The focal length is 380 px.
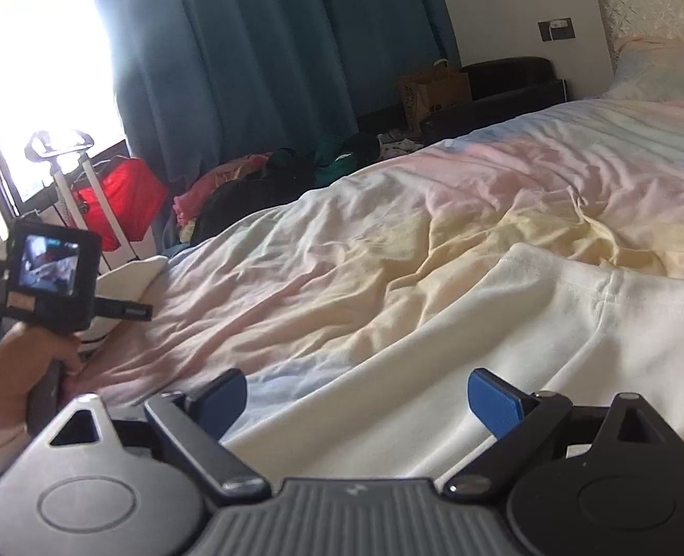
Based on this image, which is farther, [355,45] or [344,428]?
[355,45]

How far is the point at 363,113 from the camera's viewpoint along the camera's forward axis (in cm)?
161.0

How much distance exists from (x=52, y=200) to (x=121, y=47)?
2.398ft

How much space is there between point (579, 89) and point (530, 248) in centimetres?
132.7

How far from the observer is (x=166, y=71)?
1250 mm

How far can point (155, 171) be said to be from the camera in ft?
4.441

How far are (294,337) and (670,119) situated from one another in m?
0.780

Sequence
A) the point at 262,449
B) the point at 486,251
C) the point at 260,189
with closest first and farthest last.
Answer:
1. the point at 262,449
2. the point at 486,251
3. the point at 260,189

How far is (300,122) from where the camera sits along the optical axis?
5.021 ft

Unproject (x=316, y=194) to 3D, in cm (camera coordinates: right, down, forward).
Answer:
(-4.1, -13.5, 61.9)

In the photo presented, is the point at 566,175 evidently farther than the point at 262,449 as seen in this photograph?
Yes

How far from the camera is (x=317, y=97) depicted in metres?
1.515

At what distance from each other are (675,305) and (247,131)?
155.0 cm

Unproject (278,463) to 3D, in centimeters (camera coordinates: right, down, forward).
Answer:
(-3.9, 11.2, 21.4)

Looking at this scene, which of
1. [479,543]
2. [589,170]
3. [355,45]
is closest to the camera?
[479,543]

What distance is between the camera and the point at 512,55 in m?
1.364

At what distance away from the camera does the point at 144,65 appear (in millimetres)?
1205

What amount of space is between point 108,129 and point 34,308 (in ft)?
4.923

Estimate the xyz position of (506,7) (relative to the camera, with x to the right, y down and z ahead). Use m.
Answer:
(0.673, -1.139, 1.224)

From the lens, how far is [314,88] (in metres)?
1.498

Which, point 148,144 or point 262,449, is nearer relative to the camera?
point 262,449

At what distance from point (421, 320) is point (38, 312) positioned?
353 mm

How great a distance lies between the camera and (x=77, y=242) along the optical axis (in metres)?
0.300
